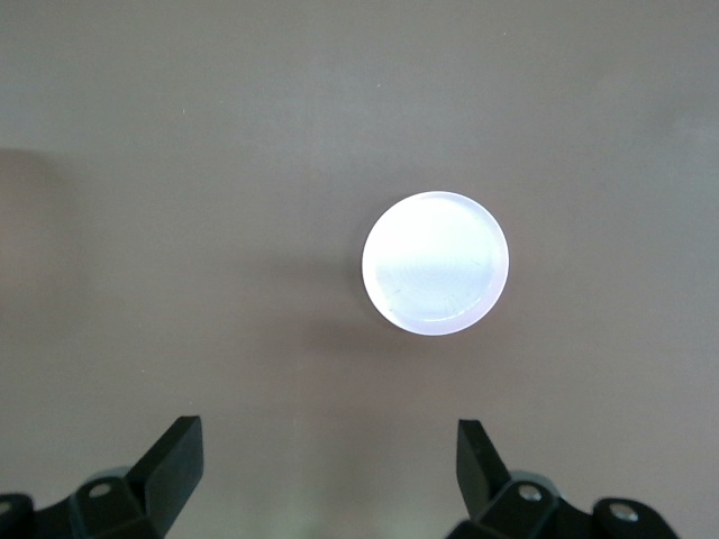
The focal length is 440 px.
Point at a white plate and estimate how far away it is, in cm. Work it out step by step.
Location: (435, 257)
Endpoints: (363, 263), (508, 263)
Size in the image = 508 - 363 = 145 px
Actual size ≈ 18.4 cm
Distance from the camera = focal length * actual size / size in the image = 440 * 18.4 / 145 = 55.8 cm
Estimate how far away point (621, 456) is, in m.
0.623
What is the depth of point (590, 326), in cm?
58.5
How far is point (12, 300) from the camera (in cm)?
57.6
